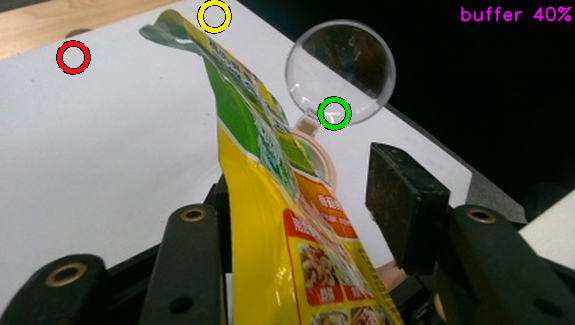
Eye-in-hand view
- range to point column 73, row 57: 32.3 centimeters
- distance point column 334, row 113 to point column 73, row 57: 29.7 centimeters
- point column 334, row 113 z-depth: 23.7 centimeters
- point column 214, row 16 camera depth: 44.6 centimeters
